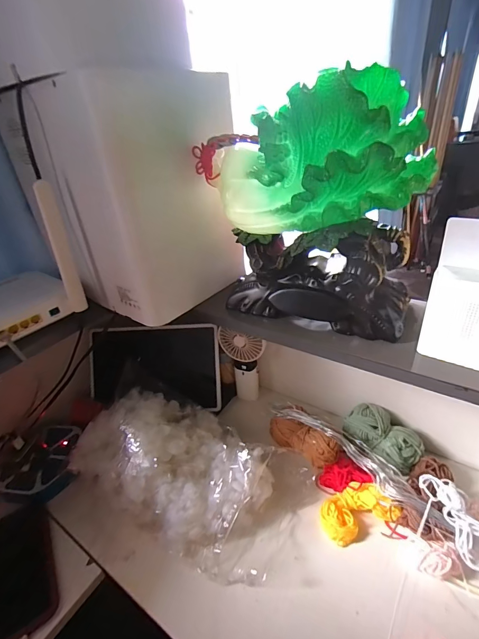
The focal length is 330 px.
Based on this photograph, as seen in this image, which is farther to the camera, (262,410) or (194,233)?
(262,410)

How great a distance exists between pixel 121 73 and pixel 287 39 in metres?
1.012

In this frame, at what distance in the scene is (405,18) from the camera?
1589 mm

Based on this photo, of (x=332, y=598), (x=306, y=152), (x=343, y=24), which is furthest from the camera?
(x=343, y=24)

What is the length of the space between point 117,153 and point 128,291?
16.6 centimetres

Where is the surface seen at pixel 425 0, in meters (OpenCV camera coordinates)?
(0.890, -1.528, 1.570)

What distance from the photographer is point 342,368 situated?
0.609 metres

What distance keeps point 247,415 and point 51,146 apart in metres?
0.515

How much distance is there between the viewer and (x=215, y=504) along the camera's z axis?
1.379 feet

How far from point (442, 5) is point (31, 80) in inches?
106.40

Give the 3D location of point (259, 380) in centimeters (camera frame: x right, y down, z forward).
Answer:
(3.9, 11.5, 62.5)

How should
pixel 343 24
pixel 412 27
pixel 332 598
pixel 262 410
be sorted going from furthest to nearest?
pixel 412 27
pixel 343 24
pixel 262 410
pixel 332 598

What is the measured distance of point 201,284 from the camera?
0.473 metres

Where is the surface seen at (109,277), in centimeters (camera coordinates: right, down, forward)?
(-18.0, -5.8, 45.4)

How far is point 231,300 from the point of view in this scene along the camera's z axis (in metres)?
0.459

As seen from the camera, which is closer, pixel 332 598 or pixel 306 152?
pixel 306 152

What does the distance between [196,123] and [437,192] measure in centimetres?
256.2

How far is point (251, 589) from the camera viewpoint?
385 mm

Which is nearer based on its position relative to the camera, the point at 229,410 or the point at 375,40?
the point at 229,410

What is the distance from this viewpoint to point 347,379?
609mm

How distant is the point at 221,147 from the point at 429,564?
53.2 centimetres

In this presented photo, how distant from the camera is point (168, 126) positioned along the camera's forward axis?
36.1 cm

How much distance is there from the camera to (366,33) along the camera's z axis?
1151 millimetres
